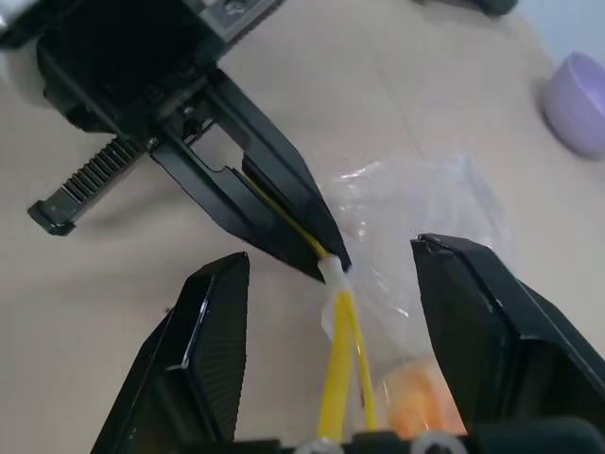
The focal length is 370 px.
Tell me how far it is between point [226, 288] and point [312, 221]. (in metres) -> 0.05 metres
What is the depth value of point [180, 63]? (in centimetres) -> 10 centimetres
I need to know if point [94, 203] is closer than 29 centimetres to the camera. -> yes
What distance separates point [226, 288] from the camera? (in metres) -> 0.08 metres
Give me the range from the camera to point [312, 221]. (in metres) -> 0.12 metres
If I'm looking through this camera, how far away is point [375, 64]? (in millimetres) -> 301 millimetres
